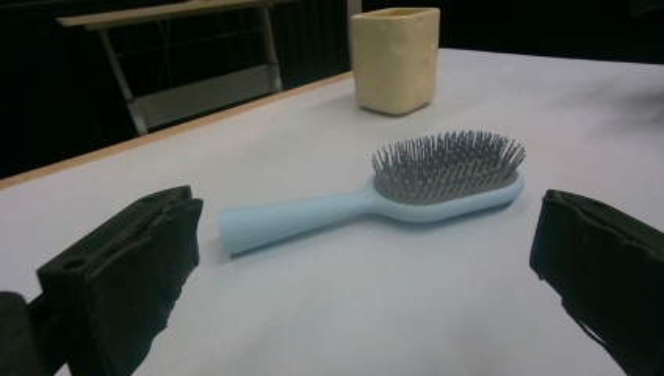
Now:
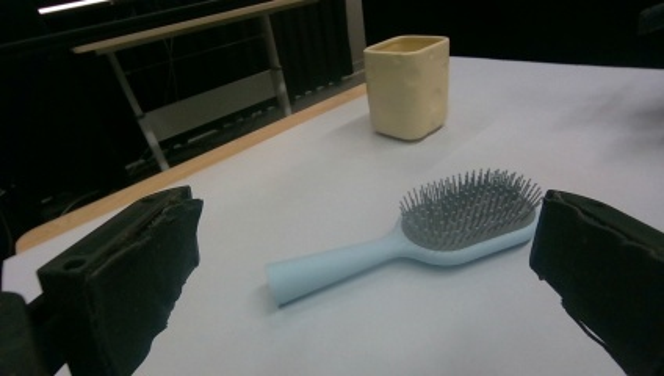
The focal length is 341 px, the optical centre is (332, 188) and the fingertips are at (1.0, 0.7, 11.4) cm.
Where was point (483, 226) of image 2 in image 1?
[460, 181]
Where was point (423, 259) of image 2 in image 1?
[393, 215]
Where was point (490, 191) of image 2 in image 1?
[470, 147]
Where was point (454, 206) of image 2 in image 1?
[431, 159]
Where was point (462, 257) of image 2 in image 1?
[437, 214]
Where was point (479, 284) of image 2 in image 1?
[454, 242]
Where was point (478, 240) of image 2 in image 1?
[454, 196]
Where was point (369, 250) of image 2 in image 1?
[335, 203]
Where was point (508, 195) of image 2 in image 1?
[488, 150]
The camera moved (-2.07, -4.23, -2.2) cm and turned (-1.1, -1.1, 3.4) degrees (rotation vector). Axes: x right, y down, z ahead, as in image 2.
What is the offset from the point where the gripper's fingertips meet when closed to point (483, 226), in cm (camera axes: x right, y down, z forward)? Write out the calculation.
In image 1: (460, 181)
Lens distortion: small
Corrected for the turn = (460, 181) rotated by (1.1, 1.1, -3.4) degrees = (467, 167)
Parallax in y = 167 − 226 = -59 px
Pixels from centre = 167 − 188 = -21 px
Depth = (focal length × move down − pixels from centre × move ahead) ÷ parallax = (341 × (-4.23) − (-21) × (-2.2)) ÷ (-59) = (-1442.43 − 46.2) ÷ (-59) = -1488.63 ÷ (-59) = 25.2 cm
Right of the camera = (x − centre x) × depth ÷ focal length = (483 − 332) × 25.2 ÷ 341 = 11.2 cm
Down from the camera = (y − centre y) × depth ÷ focal length = (226 − 188) × 25.2 ÷ 341 = 2.8 cm
From the fingertips = (right, down, depth) − fingertips = (11.2, 2.8, 25.2) − (1.0, 0.7, 11.4) = (10.2, 2.1, 13.8) cm
Would the fingertips close on that exact spot? no
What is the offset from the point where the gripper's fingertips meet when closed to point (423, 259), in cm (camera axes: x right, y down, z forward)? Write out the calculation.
In image 1: (393, 215)
Lens distortion: small
Corrected for the turn = (393, 215) rotated by (1.1, 1.1, -3.4) degrees = (401, 205)
Parallax in y = 205 − 259 = -54 px
Pixels from centre = 205 − 188 = 17 px
Depth = (focal length × move down − pixels from centre × move ahead) ÷ parallax = (341 × (-4.23) − 17 × (-2.2)) ÷ (-54) = (-1442.43 − (-37.4)) ÷ (-54) = -1405.03 ÷ (-54) = 26.0 cm
Right of the camera = (x − centre x) × depth ÷ focal length = (423 − 332) × 26.0 ÷ 341 = 6.9 cm
Down from the camera = (y − centre y) × depth ÷ focal length = (259 − 188) × 26.0 ÷ 341 = 5.4 cm
From the fingertips = (right, down, depth) − fingertips = (6.9, 5.4, 26.0) − (1.0, 0.7, 11.4) = (5.9, 4.7, 14.6) cm
Would the fingertips close on that exact spot? no
